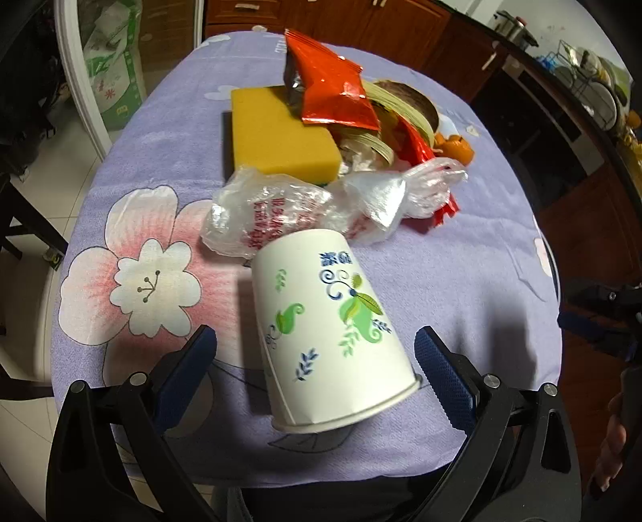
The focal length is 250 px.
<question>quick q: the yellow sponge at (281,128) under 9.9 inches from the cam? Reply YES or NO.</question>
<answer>YES</answer>
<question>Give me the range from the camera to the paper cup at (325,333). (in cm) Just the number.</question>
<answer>8.8</answer>
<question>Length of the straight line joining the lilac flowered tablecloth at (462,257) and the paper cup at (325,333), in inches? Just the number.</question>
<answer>7.1</answer>
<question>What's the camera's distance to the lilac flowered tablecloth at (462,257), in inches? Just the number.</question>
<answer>8.0</answer>
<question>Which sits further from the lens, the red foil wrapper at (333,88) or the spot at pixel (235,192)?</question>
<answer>red foil wrapper at (333,88)</answer>
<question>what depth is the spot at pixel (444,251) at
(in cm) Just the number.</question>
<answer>19.8</answer>
